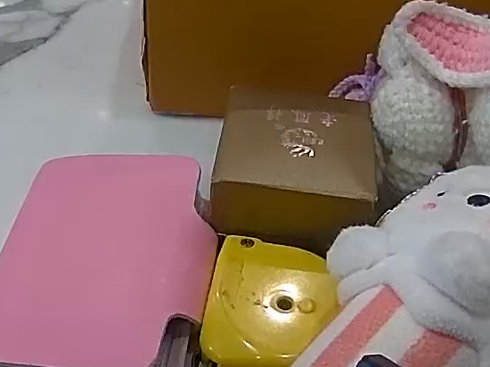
Operator: If I exchange the positions of the white knitted rabbit and the yellow tape measure, which way does the yellow tape measure travel in this photo, right or left?
Robot: right
Operator: With image rows numbered from the top starting at zero, is the row number of the white knitted rabbit larger than that of the cow plush?
Robot: no
Operator: If I push the cow plush from its left side, will it move away from the centre or toward the centre of the photo?
Robot: away from the centre
Operator: Picture this frame reflected across its horizontal center line. On which side of the yellow tape measure, left or right, does the cow plush land?
Robot: right
Operator: If a divider is placed between the white knitted rabbit and the pink wallet, on which side of it in the image does the pink wallet end up, right or left?
Robot: left
Operator: From the camera's own point of view, is the pink wallet toward its left or right?
Robot: left
